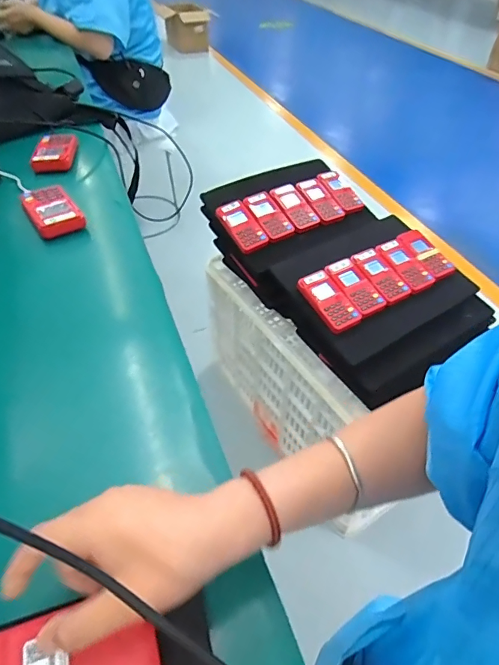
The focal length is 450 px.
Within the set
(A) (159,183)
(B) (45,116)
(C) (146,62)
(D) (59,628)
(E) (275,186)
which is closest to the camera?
(D) (59,628)

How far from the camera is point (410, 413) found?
323mm

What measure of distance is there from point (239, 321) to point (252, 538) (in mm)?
806

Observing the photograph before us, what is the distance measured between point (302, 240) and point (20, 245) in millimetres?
523

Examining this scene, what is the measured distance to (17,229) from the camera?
63.7cm

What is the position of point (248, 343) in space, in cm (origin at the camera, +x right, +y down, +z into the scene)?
(0.0, 2.4, 108.3)

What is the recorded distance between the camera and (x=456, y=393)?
272 millimetres

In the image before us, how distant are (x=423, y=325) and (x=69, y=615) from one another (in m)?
0.71

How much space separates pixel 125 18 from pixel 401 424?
1.37m

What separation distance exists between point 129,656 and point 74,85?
0.92 m

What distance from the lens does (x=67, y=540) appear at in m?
0.27

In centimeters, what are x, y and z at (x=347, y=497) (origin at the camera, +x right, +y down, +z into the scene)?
(6.8, 11.4, 31.2)

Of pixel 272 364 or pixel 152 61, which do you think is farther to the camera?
pixel 152 61

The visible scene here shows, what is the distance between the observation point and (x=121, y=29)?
121.4cm

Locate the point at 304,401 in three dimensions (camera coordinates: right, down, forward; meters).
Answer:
(0.120, 0.147, 0.965)

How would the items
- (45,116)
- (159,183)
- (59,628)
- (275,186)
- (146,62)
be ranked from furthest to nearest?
(159,183), (146,62), (275,186), (45,116), (59,628)

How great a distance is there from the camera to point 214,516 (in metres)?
0.28

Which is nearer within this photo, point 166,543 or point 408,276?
point 166,543

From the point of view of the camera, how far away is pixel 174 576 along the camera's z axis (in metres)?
0.27

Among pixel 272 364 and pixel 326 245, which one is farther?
pixel 272 364

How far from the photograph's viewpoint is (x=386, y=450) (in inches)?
12.53

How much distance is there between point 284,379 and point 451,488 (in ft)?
2.41

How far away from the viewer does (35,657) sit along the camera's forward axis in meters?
0.28
